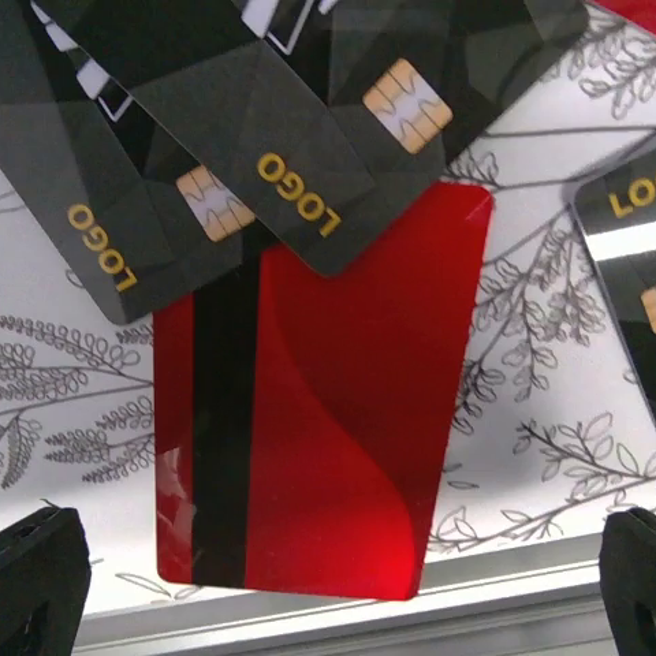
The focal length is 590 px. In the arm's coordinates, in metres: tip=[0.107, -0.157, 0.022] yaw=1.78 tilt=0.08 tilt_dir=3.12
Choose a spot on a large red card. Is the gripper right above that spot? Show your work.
Large red card: at (309, 362)
Spot straight below the gripper: (344, 476)
Gap right in the picture ≈ -0.006 m
Gap up in the picture ≈ 0.023 m
Picture right, in the arm's axes = (cos(yaw), sin(yaw)) = (cos(1.78), sin(1.78)) = (-0.208, 0.978)
Picture up, in the arm's axes = (-sin(yaw), cos(yaw)) = (-0.978, -0.208)
Move = gap right × picture right + gap up × picture up = -0.006 × (-0.208, 0.978) + 0.023 × (-0.978, -0.208) = (-0.021, -0.011) m
Goal = tip + move = (0.107, -0.157) + (-0.021, -0.011) = (0.086, -0.168) m
Length of the move = √((-0.021)² + (-0.011)²) = 0.024 m
Lined up (within 0.02 m)? 0.024 ≥ 0.02, so no
